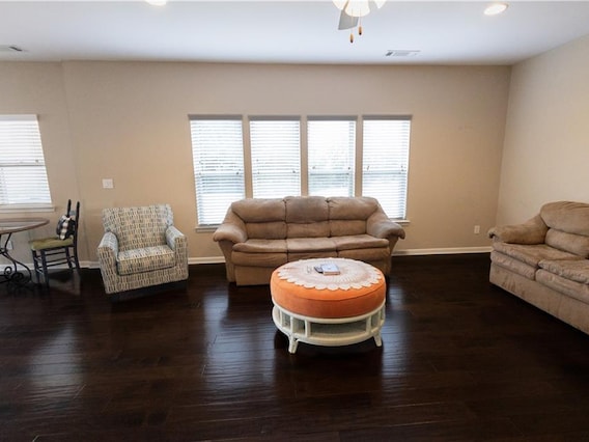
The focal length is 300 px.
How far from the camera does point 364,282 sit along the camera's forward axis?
2.33 metres

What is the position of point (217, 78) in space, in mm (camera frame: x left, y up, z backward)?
(1028, 1901, -3985)

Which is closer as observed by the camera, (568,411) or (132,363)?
(568,411)

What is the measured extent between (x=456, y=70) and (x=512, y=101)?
928 millimetres

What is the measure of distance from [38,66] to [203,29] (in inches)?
101

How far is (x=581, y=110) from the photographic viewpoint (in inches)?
127

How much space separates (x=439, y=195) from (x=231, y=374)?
12.6ft

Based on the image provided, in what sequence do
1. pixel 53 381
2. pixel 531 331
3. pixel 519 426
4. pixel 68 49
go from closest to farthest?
1. pixel 519 426
2. pixel 53 381
3. pixel 531 331
4. pixel 68 49

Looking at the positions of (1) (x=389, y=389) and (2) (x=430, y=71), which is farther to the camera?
(2) (x=430, y=71)

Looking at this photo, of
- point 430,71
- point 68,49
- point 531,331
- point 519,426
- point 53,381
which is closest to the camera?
point 519,426

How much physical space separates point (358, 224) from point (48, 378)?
3.45 m

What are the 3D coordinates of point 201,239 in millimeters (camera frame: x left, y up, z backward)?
(1360, -268, -4387)

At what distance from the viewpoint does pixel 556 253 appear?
2.92 m

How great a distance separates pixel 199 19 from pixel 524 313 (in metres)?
4.07

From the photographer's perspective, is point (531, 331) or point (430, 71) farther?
point (430, 71)

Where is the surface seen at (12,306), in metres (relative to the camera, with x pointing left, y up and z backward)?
(2.92, -0.89, -3.13)

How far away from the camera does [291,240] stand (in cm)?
387

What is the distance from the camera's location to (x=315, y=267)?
2.68 m

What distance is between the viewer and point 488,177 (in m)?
4.47

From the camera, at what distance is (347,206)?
162 inches

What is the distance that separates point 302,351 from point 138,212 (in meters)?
2.74

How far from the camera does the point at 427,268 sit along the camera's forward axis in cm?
402

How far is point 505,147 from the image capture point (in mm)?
4362
